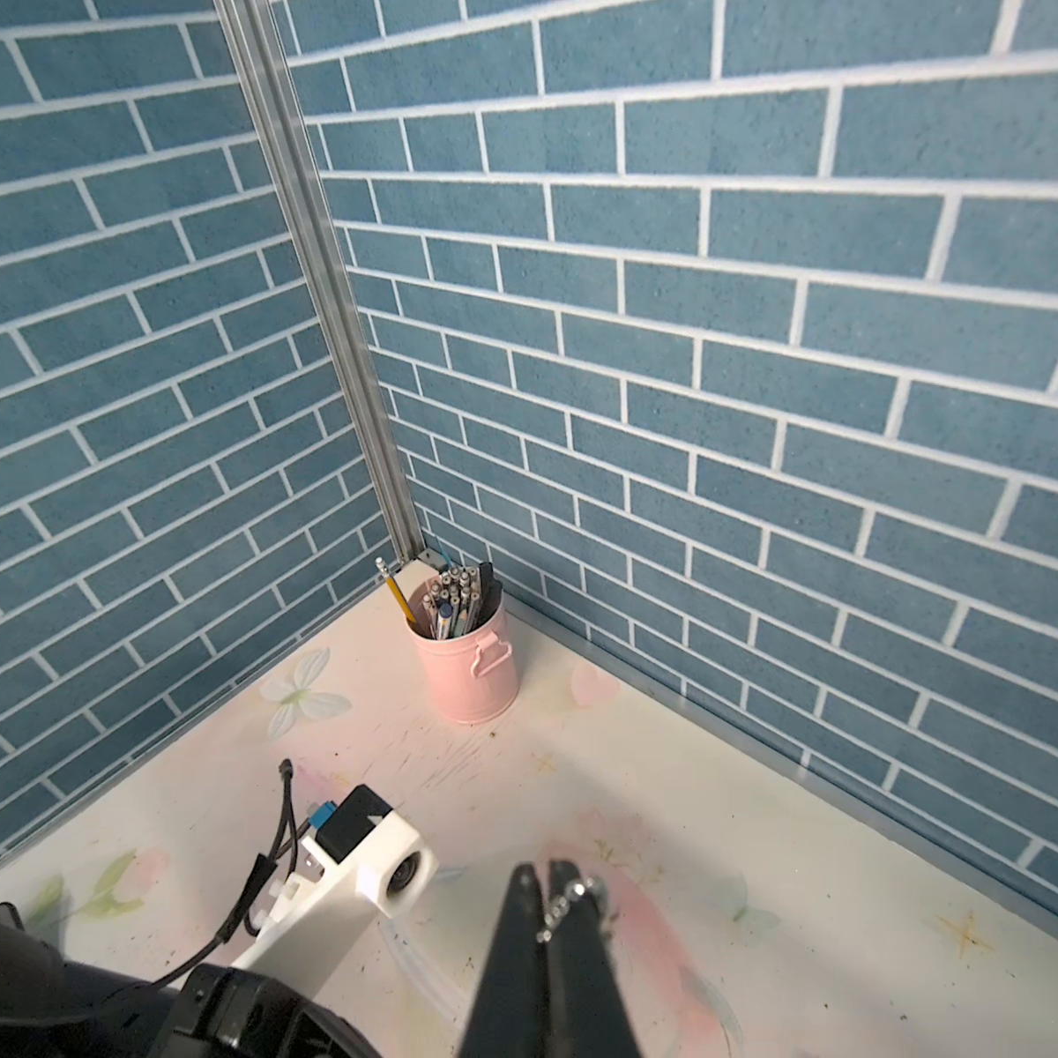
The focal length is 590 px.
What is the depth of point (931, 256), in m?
0.29
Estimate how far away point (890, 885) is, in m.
0.45
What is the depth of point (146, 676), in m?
0.65
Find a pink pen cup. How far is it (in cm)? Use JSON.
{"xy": [466, 666], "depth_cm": 54.4}
